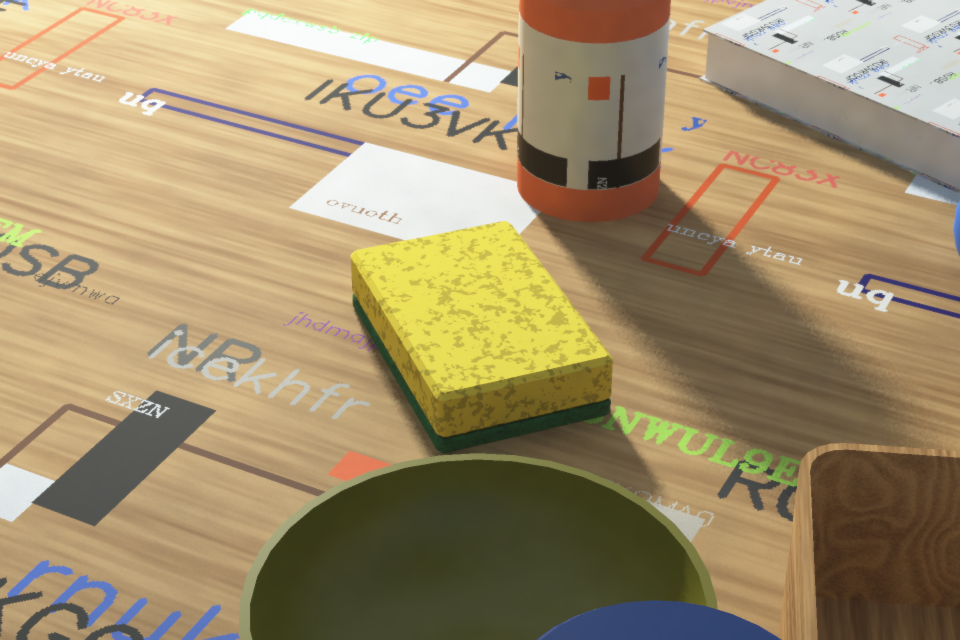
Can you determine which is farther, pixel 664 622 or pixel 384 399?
pixel 384 399

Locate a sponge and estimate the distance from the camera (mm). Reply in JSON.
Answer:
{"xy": [479, 336], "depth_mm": 652}

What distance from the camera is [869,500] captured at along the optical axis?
0.552 m

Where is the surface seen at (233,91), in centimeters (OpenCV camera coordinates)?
(-11.2, -10.4, 85.7)

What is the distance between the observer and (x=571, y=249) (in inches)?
29.35

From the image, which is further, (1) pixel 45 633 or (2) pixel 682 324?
(2) pixel 682 324

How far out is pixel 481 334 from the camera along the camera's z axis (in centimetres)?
65.3

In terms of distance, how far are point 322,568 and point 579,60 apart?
0.832ft

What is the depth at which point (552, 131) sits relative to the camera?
2.444 feet

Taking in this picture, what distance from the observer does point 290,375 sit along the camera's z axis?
0.675 m

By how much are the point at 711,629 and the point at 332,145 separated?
460 millimetres

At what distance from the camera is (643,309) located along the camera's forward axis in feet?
2.331

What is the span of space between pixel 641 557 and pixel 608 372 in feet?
0.335

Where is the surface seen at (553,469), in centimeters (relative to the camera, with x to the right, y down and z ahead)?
(2.2, 4.5, 57.0)

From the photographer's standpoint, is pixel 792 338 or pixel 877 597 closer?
pixel 877 597

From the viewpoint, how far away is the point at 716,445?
64.2 centimetres

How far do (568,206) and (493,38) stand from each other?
17.0cm

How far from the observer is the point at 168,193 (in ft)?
2.564
